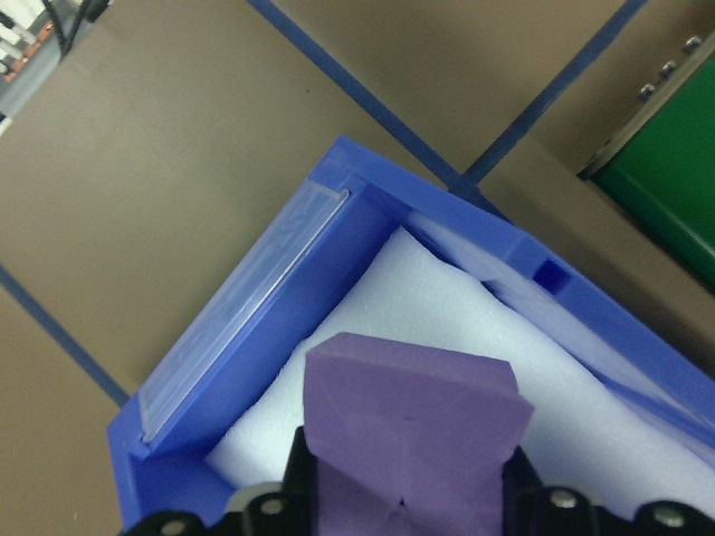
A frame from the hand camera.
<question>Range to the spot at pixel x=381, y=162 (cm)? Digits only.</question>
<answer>22.3</answer>
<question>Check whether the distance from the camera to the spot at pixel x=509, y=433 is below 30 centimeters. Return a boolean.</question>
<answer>true</answer>
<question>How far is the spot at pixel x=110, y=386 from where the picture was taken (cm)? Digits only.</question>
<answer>32.0</answer>
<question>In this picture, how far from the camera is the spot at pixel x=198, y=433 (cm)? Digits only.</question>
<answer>26.2</answer>
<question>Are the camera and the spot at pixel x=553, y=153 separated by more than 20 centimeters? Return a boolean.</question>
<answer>true</answer>
